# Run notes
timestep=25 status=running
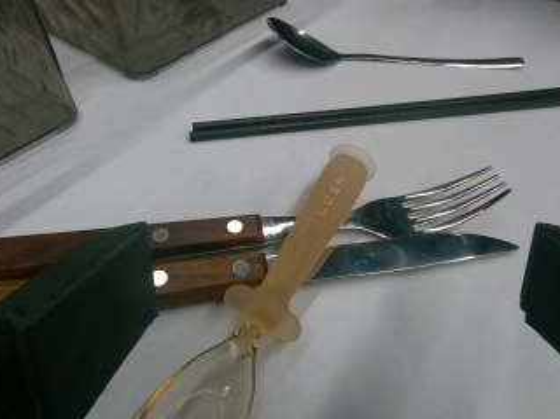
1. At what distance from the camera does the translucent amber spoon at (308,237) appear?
136 millimeters.
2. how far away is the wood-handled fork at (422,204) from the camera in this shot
170 millimeters.
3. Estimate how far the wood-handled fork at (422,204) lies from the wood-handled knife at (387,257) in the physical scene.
39 millimeters.
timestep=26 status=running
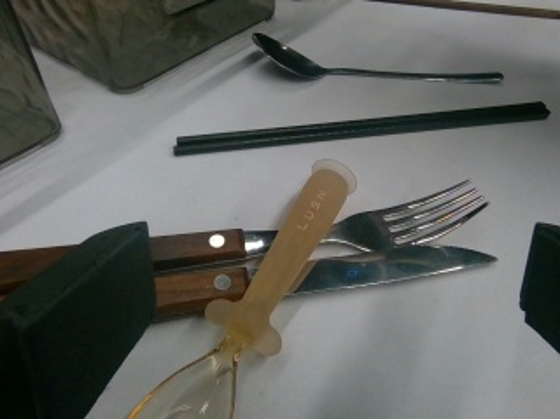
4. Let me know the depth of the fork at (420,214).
178 millimeters.
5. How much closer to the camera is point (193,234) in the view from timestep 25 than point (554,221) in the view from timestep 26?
41 millimeters.
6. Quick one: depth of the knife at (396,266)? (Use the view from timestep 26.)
153 millimeters.
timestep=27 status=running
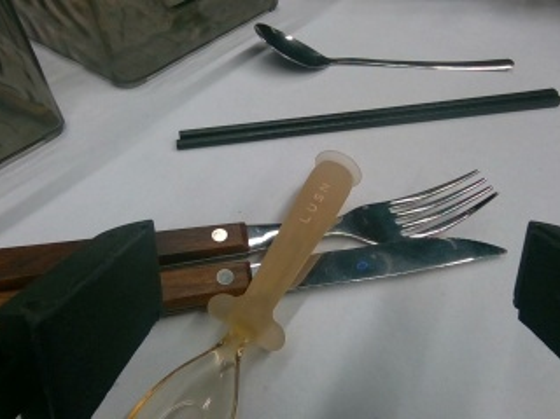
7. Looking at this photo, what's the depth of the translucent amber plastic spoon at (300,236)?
138 millimeters.
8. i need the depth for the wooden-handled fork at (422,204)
174 millimeters.
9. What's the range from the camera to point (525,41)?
289 millimeters.
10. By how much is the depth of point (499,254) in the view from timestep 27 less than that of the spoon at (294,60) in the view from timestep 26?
83 millimeters.
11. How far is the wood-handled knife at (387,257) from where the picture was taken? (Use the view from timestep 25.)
147 millimeters.
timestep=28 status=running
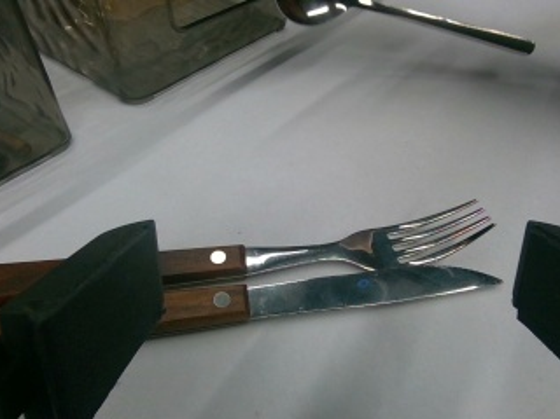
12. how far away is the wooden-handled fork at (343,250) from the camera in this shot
162 millimeters.
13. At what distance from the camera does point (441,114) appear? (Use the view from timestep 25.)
214 millimeters.
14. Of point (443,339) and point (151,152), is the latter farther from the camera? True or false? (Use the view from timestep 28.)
True.
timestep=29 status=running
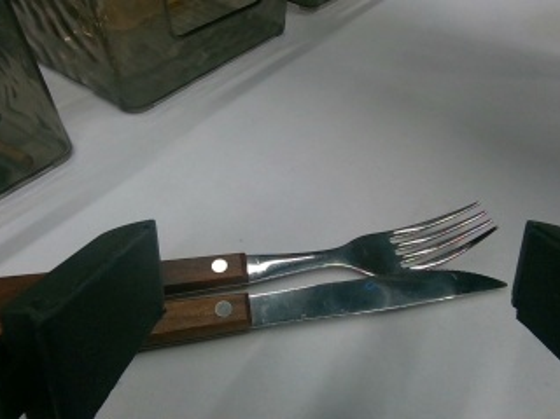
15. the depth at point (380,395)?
128 millimeters.
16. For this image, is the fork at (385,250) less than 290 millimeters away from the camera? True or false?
True.
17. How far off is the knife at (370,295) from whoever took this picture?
147 millimeters.
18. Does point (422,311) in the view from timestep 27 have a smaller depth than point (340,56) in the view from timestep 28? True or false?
True.
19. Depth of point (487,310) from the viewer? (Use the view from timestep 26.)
148 millimeters.
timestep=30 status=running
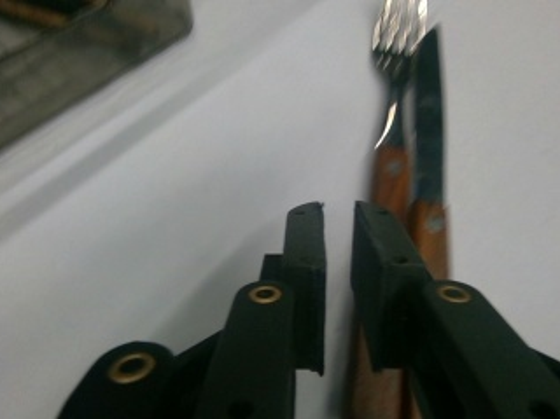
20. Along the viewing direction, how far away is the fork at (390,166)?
144 millimeters.
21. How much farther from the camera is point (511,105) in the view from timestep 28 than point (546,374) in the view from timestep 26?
123 millimeters.
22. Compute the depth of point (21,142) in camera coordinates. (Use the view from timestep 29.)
170 millimeters.
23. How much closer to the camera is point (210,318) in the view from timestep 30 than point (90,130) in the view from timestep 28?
78 millimeters.
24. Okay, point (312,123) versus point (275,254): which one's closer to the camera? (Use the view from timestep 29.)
Point (275,254).
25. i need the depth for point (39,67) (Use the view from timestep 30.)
138 millimeters.
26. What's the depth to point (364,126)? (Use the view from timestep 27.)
207 millimeters.
